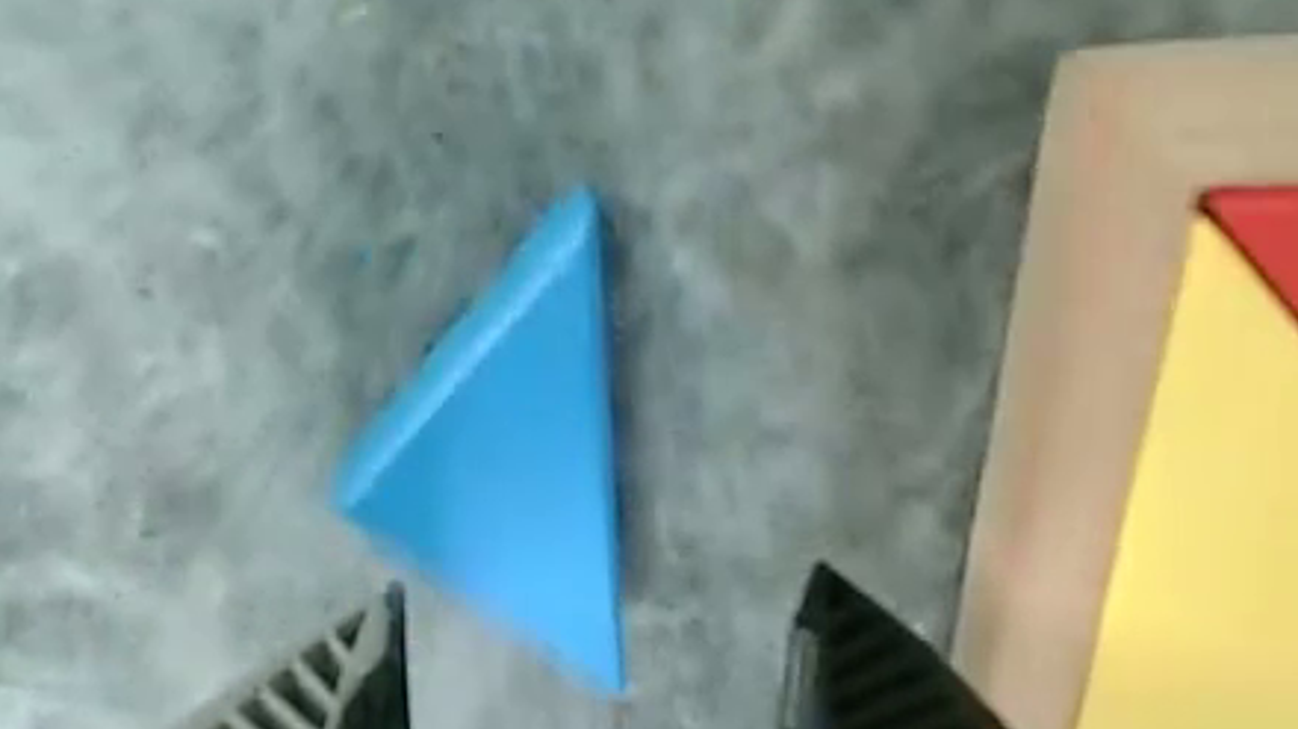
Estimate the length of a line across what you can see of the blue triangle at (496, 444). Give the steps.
Real span ≈ 2.5 cm
Opposite edges: (350, 450), (615, 440)
Span in the image = √((615 − 350)² + (450 − 440)²) = 265 px
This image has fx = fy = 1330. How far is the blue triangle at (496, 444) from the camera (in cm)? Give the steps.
Depth = focal length × real span ÷ span in the image = 1330 × 2.5 ÷ 265 = 12.5 cm
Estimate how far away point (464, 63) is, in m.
0.11
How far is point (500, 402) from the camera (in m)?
0.12
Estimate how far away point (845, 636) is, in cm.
11.5
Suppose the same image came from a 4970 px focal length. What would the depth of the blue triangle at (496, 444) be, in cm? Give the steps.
Depth = focal length × real span ÷ span in the image = 4970 × 2.5 ÷ 265 = 46.9 cm
